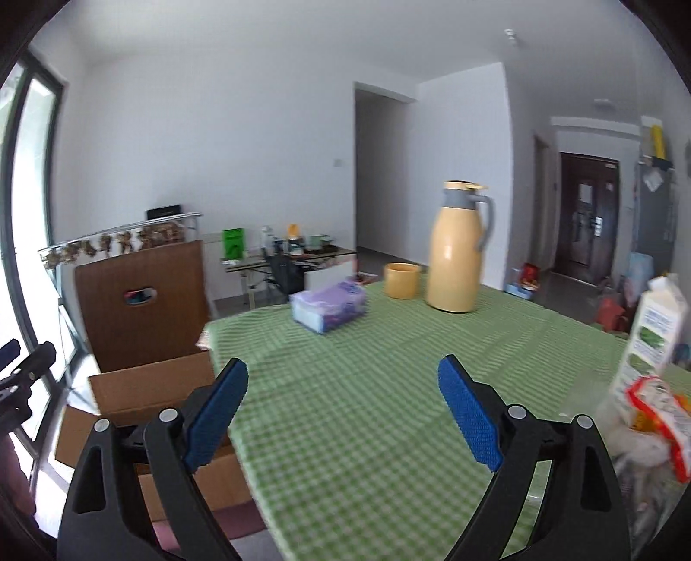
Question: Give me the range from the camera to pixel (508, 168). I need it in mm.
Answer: 2184 mm

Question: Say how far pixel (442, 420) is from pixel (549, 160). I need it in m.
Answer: 4.51 m

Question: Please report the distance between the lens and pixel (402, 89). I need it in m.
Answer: 2.75 m

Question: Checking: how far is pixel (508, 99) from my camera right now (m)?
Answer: 1.90 m

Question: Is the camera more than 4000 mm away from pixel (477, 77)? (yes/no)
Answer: no

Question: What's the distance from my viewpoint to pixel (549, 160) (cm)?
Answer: 285 cm

